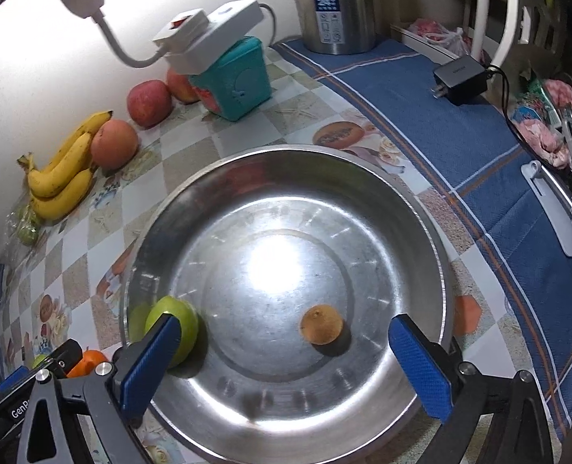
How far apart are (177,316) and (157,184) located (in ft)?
0.541

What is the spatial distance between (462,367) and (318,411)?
109 millimetres

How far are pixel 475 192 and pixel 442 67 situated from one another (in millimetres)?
174

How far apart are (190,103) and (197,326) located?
31.5cm

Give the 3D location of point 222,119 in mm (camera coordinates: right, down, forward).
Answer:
(-78, -140, 278)

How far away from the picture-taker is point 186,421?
0.121m

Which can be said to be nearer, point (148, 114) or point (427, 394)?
point (427, 394)

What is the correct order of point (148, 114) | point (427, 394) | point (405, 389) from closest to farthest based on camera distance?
point (427, 394), point (405, 389), point (148, 114)

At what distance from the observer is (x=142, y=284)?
17.3cm

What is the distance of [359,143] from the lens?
0.218m

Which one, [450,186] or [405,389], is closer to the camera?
[405,389]

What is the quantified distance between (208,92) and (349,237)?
0.212 m

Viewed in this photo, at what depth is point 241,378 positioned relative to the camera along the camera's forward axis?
5.92 inches

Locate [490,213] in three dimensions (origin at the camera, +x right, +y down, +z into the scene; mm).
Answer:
(179, -19, 163)

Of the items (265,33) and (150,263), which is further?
(265,33)

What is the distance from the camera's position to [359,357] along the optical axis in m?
0.142

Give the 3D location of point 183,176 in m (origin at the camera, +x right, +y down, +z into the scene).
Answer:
(-0.109, -0.060, 0.244)

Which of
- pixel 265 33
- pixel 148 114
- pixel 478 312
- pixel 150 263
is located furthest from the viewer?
pixel 265 33

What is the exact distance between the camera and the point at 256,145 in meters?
0.243

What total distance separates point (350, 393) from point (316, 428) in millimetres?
33

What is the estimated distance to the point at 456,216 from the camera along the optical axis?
169 millimetres

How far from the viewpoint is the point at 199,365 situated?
6.23 inches

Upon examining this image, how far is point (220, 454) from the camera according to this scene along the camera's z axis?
0.101 metres
